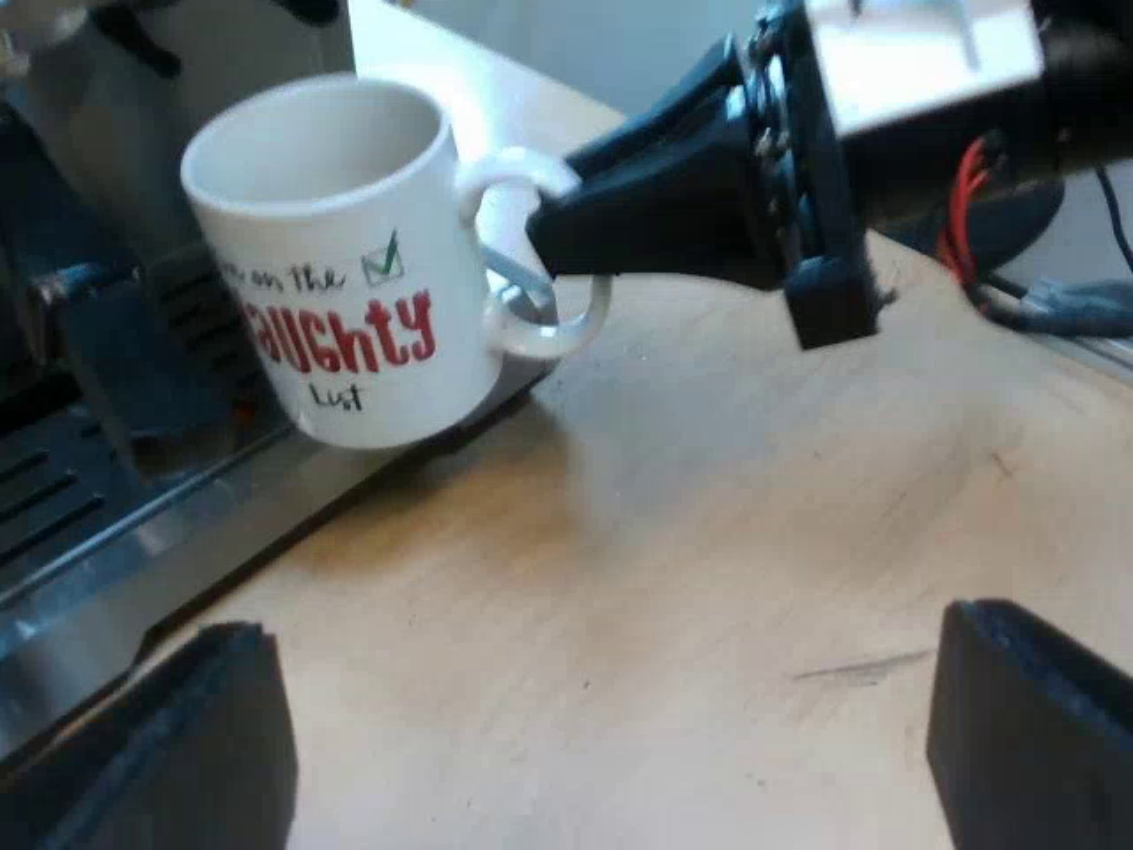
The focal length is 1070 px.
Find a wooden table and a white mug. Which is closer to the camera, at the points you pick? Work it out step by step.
Wooden table: pixel (742, 532), depth ~ 47.3 cm
White mug: pixel (339, 266), depth ~ 30.0 cm
Depths: 30.0 < 47.3
Closer to the camera: white mug
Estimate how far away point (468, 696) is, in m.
0.39
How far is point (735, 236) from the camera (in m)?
0.29
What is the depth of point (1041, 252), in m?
1.09
